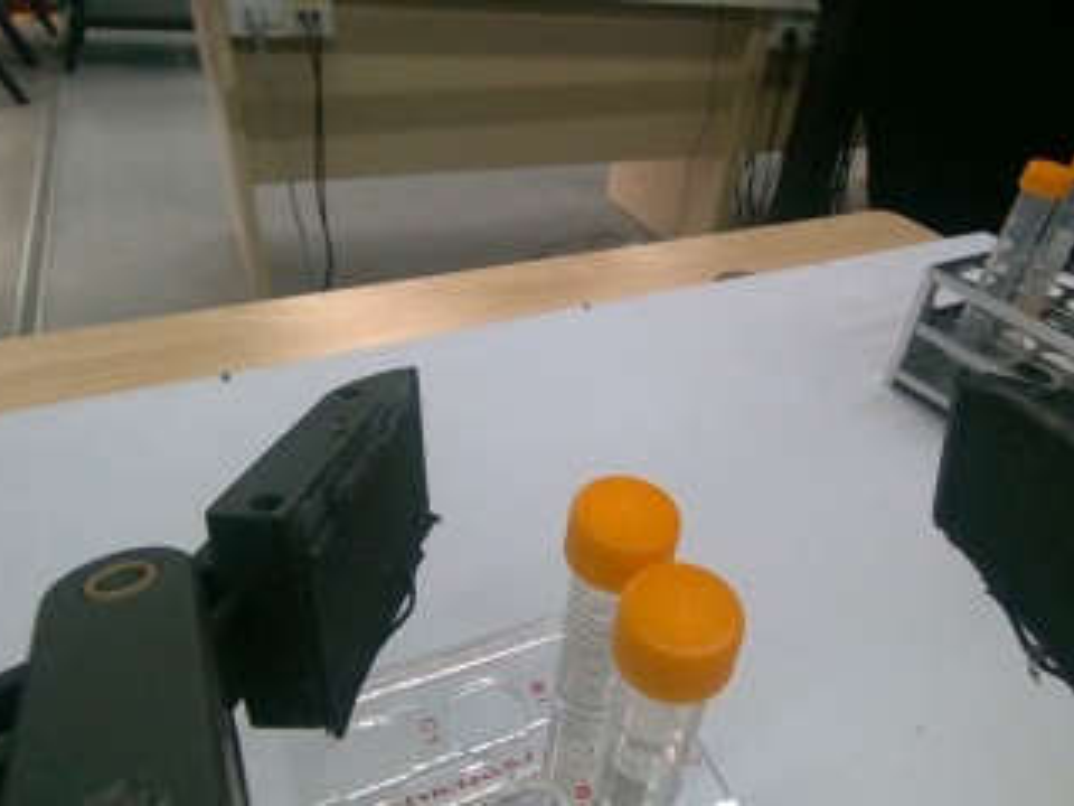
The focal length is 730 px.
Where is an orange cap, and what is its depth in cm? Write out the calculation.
Pixel: (679, 629)
Edge pixels: (679, 565), (679, 703)
Span in the image = 703 − 565 = 138 px
True span ≈ 2.2 cm
Distance = focal length × true span / span in the image = 730 × 2.2 / 138 = 11.6 cm
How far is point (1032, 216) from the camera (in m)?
0.35
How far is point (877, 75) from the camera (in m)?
1.43
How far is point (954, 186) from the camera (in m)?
1.31
